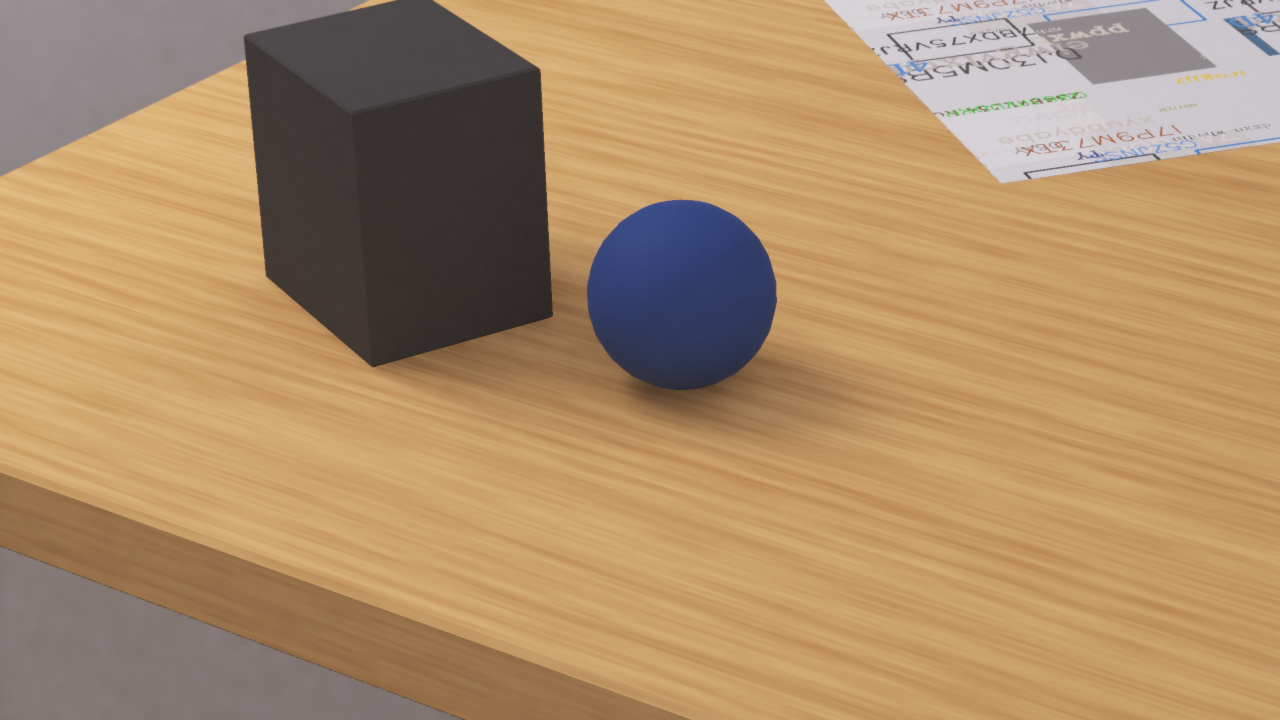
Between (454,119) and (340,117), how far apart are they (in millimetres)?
35

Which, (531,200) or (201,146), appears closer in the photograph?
(531,200)

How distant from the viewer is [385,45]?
102.6cm

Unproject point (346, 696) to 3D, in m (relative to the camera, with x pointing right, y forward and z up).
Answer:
(-0.163, 1.839, -0.187)

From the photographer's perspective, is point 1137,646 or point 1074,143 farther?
point 1074,143

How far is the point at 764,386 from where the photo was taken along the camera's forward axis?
997mm

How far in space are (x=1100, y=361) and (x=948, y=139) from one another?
17.8cm

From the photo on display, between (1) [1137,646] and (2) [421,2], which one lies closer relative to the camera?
(1) [1137,646]

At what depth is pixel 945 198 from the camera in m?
1.116

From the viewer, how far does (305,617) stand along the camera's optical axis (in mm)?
913

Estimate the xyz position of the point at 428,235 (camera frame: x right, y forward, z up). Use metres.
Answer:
(-0.064, 1.008, 0.038)

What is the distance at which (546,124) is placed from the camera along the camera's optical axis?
3.890 feet

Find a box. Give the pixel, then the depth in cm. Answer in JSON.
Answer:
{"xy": [400, 177], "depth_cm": 99.5}

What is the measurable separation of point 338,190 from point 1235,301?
0.282 metres

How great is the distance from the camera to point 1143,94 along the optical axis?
1.191 metres

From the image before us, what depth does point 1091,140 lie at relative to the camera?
1.156 metres

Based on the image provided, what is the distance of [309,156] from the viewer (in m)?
1.016

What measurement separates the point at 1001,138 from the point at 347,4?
0.612 meters
